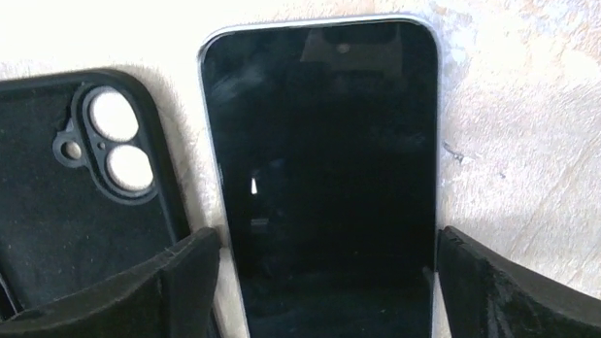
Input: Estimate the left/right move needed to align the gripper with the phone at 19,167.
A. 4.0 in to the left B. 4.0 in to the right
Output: A. 4.0 in to the left
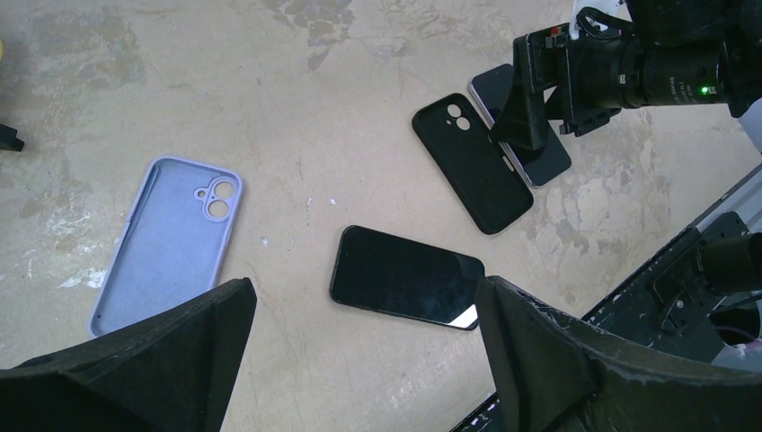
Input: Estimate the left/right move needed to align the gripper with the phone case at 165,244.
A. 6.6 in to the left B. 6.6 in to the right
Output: A. 6.6 in to the left
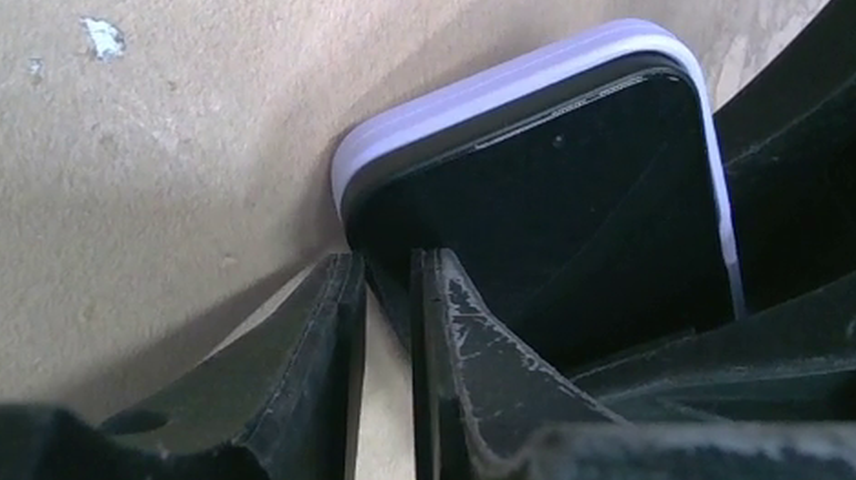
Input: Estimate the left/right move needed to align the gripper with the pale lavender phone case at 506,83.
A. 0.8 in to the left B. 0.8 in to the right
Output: B. 0.8 in to the right
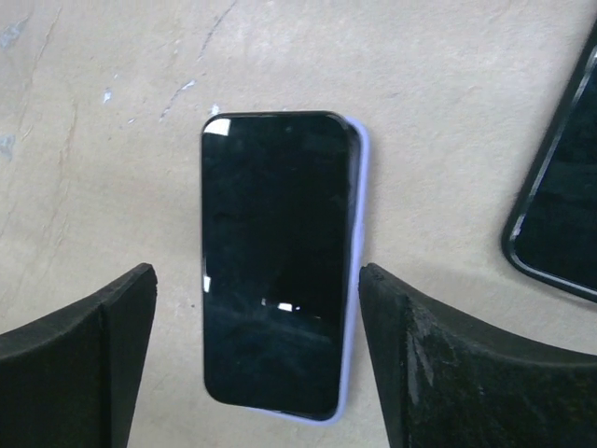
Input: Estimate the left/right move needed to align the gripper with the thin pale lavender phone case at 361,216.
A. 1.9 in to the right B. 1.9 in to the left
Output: A. 1.9 in to the right
